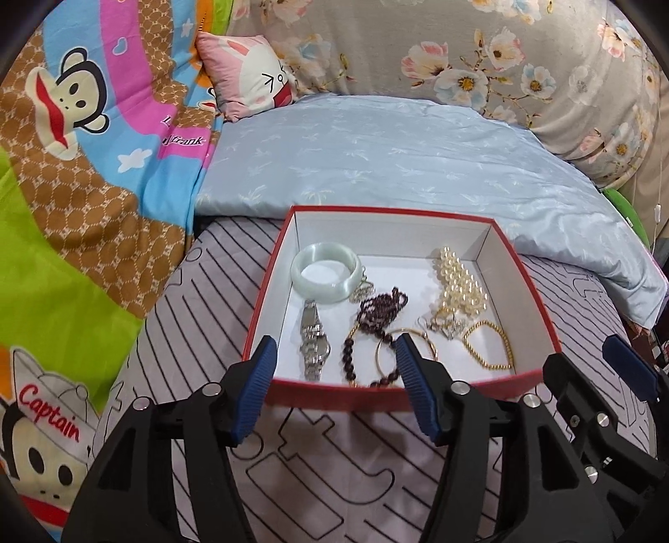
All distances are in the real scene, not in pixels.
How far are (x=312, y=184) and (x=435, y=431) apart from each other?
33.1 centimetres

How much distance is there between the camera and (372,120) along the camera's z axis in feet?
2.042

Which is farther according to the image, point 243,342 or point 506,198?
point 506,198

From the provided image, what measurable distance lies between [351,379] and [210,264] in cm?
20.8

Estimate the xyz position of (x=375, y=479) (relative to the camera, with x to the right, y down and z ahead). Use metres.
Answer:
(0.029, 0.148, 0.137)

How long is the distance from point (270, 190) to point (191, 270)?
5.87 inches

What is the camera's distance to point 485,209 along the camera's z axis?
31.4cm

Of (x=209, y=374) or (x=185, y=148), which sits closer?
(x=209, y=374)

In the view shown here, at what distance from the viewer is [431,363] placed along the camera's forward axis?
9.1 cm

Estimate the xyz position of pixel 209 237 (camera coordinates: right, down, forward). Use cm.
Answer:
(-17.0, -4.7, 31.9)

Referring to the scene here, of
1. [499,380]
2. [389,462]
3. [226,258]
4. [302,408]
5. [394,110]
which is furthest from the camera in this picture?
[394,110]

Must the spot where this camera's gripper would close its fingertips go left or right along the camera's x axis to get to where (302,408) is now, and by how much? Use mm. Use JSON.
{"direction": "left", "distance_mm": 24}

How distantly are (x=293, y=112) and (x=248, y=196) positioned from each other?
0.519 m

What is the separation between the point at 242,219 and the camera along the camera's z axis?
34.4 centimetres

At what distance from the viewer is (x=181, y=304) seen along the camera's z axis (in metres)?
0.240

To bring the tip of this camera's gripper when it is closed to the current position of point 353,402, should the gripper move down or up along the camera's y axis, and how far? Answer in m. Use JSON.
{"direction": "down", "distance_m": 0.049}

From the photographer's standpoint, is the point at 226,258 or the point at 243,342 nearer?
the point at 243,342

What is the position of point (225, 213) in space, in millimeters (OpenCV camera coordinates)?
(-152, -81, 331)

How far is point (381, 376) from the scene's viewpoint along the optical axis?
19.5 cm

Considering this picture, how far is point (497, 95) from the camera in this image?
0.687 metres

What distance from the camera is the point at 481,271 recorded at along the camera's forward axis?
0.909 ft

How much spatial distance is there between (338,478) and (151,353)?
20.1 cm

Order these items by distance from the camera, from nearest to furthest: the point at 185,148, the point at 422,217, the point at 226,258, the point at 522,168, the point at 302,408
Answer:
1. the point at 302,408
2. the point at 422,217
3. the point at 226,258
4. the point at 185,148
5. the point at 522,168

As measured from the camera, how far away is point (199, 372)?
0.189 m

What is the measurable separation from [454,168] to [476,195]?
10.3 cm

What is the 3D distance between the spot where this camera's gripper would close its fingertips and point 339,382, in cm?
8.2

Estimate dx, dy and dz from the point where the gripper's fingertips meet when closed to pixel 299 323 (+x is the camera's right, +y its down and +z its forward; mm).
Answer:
(-32, 14, 102)
